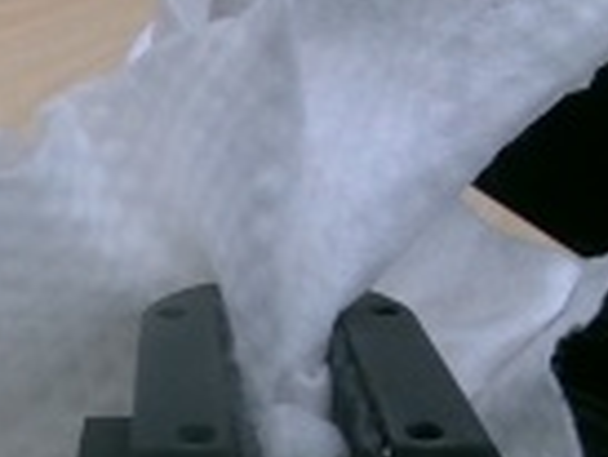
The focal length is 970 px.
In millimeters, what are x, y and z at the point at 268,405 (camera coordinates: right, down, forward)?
(-4, 17, 93)

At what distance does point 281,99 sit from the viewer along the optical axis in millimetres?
100

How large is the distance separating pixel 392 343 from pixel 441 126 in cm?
2.7

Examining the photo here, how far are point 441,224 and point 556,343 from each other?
20 mm

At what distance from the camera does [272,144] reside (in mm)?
100

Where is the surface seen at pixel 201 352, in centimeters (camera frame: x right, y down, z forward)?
(-1.0, 1.2, 8.8)

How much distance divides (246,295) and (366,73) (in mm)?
29

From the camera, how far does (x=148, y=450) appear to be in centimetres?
7.4

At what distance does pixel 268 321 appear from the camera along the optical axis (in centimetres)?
9.8

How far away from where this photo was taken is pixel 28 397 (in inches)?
4.27

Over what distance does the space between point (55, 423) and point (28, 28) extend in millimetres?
352

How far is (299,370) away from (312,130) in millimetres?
27

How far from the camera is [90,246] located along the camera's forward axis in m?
0.104

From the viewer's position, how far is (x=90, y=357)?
0.108 m

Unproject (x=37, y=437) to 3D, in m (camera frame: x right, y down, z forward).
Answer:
(-0.032, 0.025, 0.111)

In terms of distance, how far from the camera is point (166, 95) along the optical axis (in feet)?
0.342

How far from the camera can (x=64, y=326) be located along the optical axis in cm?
10.6
